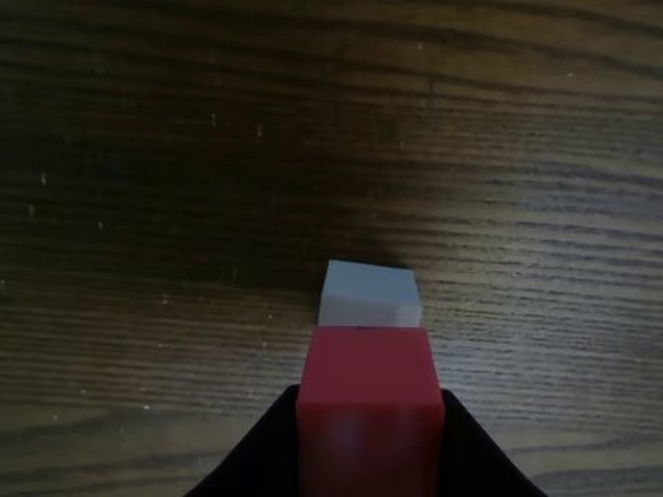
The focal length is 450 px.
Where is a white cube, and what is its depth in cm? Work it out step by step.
Location: (372, 296)
Opposite edges: (322, 293), (419, 294)
Span in pixels = √((419 - 322)² + (294 - 293)²) = 97 px
Actual span ≈ 2.7 cm
Depth = focal length · actual span / span in pixels = 450 · 2.7 / 97 = 12.5 cm
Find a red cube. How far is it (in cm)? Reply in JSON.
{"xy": [366, 372], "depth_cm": 8.8}
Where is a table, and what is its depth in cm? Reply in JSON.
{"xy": [622, 207], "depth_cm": 13.3}
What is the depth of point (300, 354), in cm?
14.7
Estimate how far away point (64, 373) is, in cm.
14.8
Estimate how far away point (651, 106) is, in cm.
12.4
